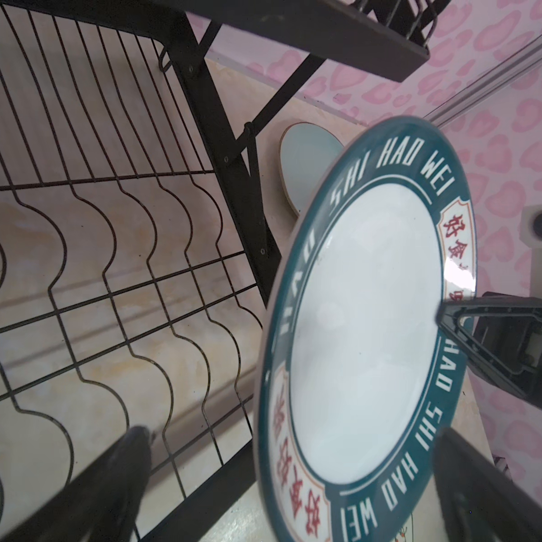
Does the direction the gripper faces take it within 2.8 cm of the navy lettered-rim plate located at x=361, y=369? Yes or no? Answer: No.
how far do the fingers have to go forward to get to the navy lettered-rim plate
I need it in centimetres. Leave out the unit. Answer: 6.3
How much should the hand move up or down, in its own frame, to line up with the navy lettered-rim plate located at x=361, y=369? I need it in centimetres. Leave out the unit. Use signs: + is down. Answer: 3.2
